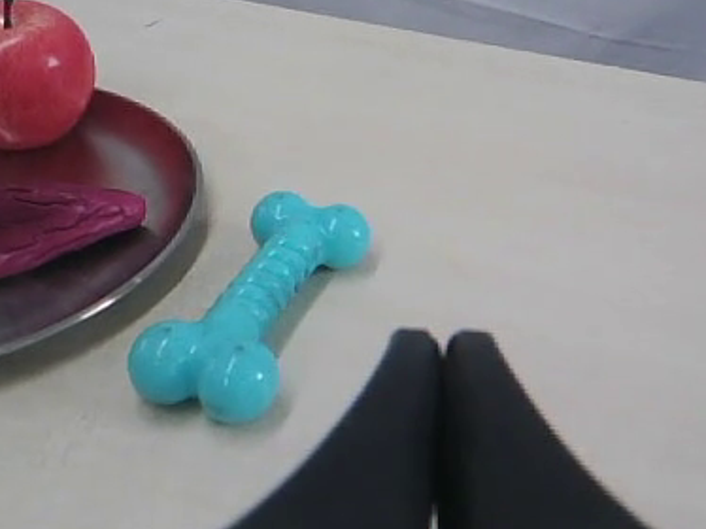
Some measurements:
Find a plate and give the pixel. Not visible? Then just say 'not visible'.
<140, 242>
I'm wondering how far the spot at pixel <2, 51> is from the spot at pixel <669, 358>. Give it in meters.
0.363 m
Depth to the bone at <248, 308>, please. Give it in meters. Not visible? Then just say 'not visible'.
0.394 m
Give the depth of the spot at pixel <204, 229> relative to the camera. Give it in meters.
0.484 m
